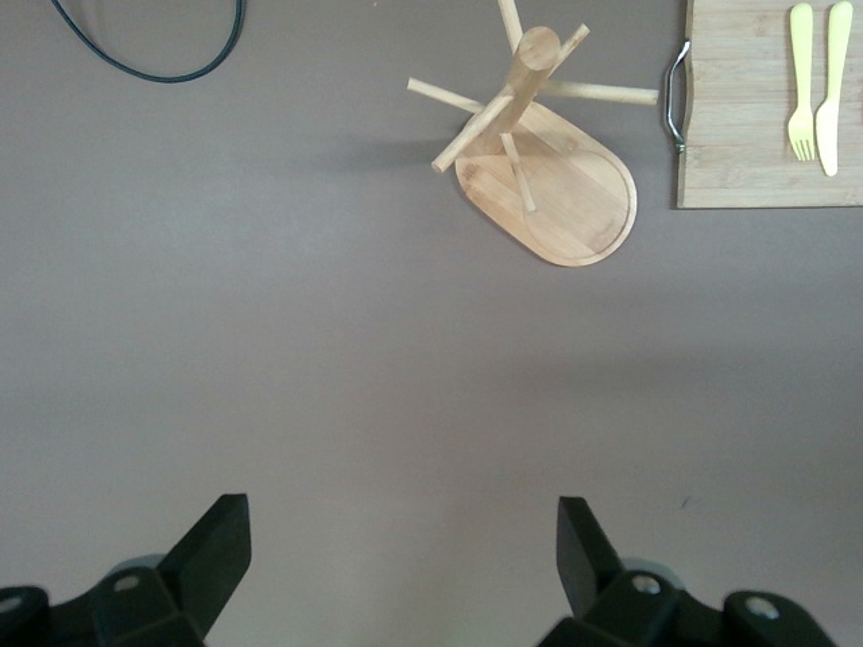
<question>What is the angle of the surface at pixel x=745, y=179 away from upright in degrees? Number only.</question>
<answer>89</answer>
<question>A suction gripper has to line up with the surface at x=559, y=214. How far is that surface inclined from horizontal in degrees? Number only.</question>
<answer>1</answer>
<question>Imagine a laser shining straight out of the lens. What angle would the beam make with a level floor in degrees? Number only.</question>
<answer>82</answer>
